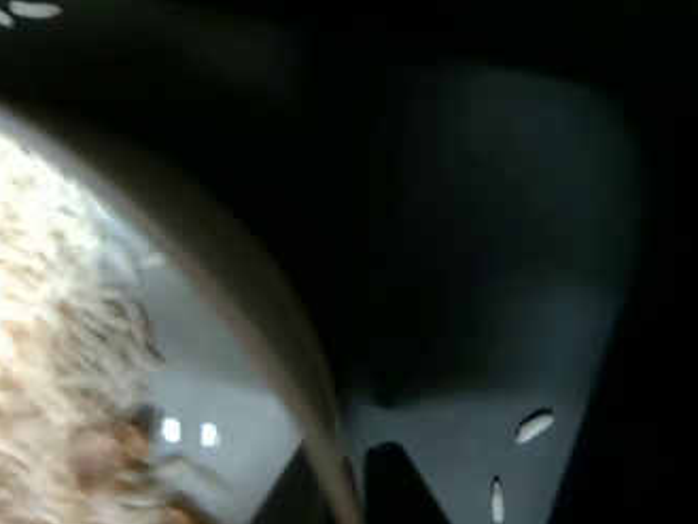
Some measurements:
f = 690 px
What is the depth value of the surface at (438, 397)? A rough figure will do.
0.11 metres

What distance is the surface at (446, 198) from the camera at? A rough figure will do.
0.10 metres

Let me know the depth of the surface at (533, 304). A rough figure will do.
0.10 metres

Estimate the camera's range to the surface at (559, 298). A rough figure will do.
0.10 metres

